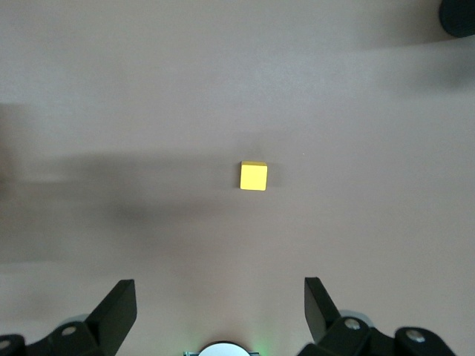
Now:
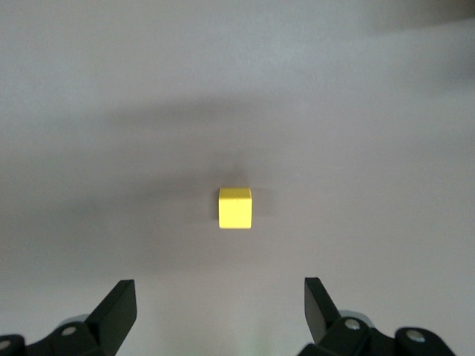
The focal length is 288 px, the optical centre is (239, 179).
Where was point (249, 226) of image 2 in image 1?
[263, 189]
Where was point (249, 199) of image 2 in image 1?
[265, 167]
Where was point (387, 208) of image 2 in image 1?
[375, 187]
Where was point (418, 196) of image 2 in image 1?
[401, 179]
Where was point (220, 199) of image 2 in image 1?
[242, 165]
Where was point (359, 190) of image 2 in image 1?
[352, 170]
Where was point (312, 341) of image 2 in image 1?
on the gripper
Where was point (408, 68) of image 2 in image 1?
[390, 75]
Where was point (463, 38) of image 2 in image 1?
[430, 56]
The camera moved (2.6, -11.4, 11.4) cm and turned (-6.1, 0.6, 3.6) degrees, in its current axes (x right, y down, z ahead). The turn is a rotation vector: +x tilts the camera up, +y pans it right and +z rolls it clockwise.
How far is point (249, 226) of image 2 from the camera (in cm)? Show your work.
Same point in image 1: (263, 189)
Lens distortion: small
Without the rotation = (263, 189) rotated by (6.1, -0.6, -3.6) degrees = (260, 157)
Shift in y = 157 - 226 = -69 px
Pixels from centre = 157 - 179 = -22 px
Depth = (focal length · move down - pixels from centre · move ahead) / shift = (288 · (-11.4) - (-22) · 11.4) / (-69) = (-3283.2 - (-250.8)) / (-69) = -3032.4 / (-69) = 43.9 cm
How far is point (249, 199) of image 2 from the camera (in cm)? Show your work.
Same point in image 1: (265, 167)
Lens distortion: small
Without the rotation = (265, 167) rotated by (6.1, -0.6, -3.6) degrees = (260, 135)
Shift in y = 135 - 199 = -64 px
Pixels from centre = 135 - 179 = -44 px
Depth = (focal length · move down - pixels from centre · move ahead) / shift = (288 · (-11.4) - (-44) · 11.4) / (-64) = (-3283.2 - (-501.6)) / (-64) = -2781.6 / (-64) = 43.5 cm
